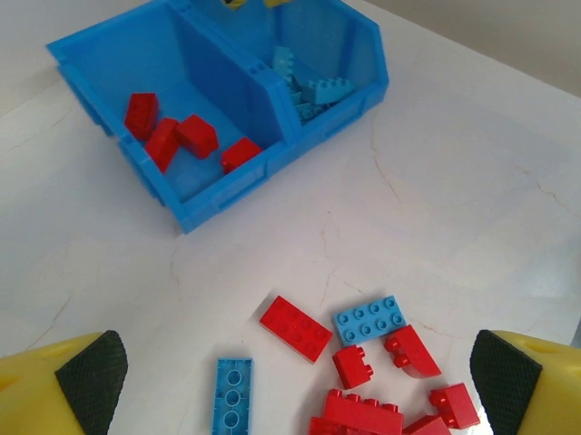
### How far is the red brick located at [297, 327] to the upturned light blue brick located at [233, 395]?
Just about 8.0 centimetres.

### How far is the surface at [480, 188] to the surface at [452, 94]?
Just about 16.0 centimetres.

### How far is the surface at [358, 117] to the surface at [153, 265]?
Just about 30.1 centimetres.

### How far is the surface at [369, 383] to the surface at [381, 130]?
Just about 31.2 centimetres.

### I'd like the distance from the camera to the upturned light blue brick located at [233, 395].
Looks like 30.6 centimetres.

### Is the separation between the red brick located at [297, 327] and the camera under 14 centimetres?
no

